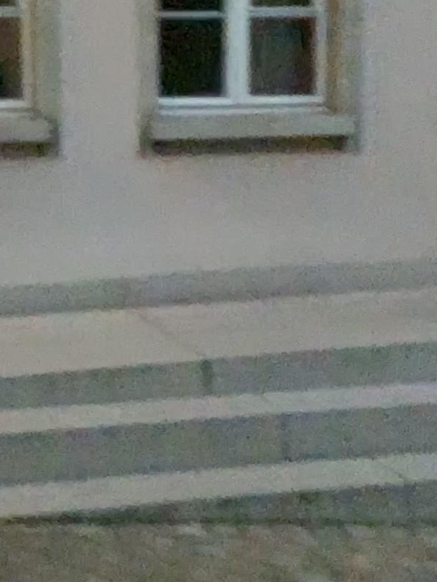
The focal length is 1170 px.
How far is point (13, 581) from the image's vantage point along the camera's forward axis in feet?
10.0

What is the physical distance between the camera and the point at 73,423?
390 centimetres

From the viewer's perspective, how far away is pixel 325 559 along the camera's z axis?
3449mm

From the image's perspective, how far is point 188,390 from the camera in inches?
166

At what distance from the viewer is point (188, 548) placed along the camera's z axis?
11.2 ft

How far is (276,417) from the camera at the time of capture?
4193 millimetres
